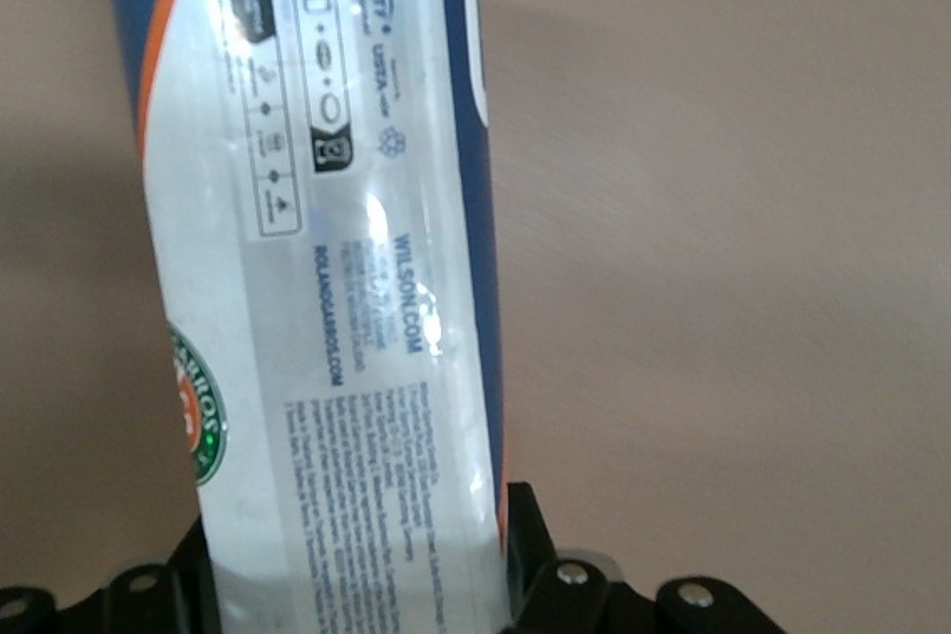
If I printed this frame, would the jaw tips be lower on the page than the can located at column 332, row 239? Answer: Yes.
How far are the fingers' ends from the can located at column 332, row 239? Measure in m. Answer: 0.089 m.
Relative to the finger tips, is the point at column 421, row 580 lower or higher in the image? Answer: Lower.
